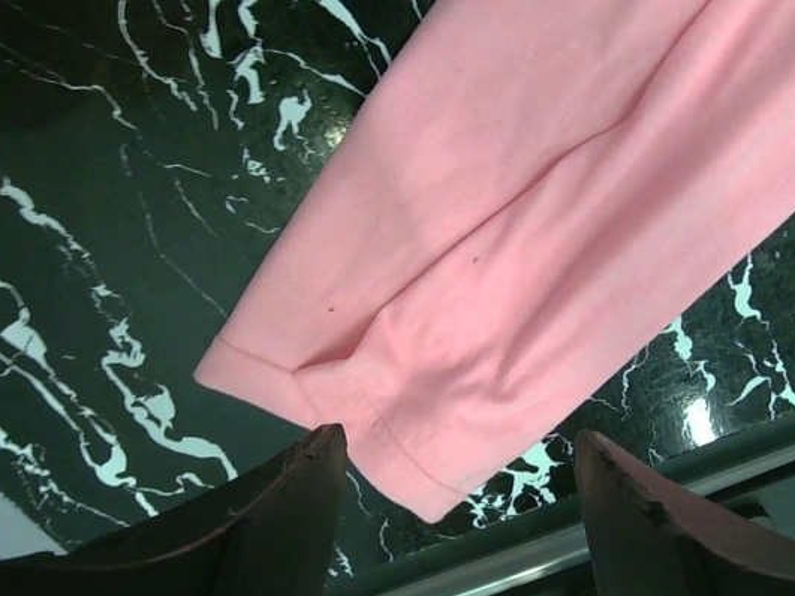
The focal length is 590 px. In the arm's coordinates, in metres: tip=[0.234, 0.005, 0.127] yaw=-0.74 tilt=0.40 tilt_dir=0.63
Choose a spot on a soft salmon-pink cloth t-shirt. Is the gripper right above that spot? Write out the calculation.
Soft salmon-pink cloth t-shirt: pixel (560, 165)
Spot straight below the gripper: (441, 287)
Offset right in the picture ~ 0.045 m
Offset up in the picture ~ 0.052 m
Picture right, in the arm's axes = (cos(yaw), sin(yaw)) = (cos(-0.74), sin(-0.74)) = (0.738, -0.674)
Picture up, in the arm's axes = (-sin(yaw), cos(yaw)) = (0.674, 0.738)
Move = offset right * picture right + offset up * picture up = 0.045 * (0.738, -0.674) + 0.052 * (0.674, 0.738) = (0.068, 0.008) m
Goal = tip + move = (0.234, 0.005) + (0.068, 0.008) = (0.302, 0.013) m
Length of the move = sqrt(0.068**2 + 0.008**2) = 0.068 m
Lined up (within 0.02 m)? 0.068 >= 0.02, so no
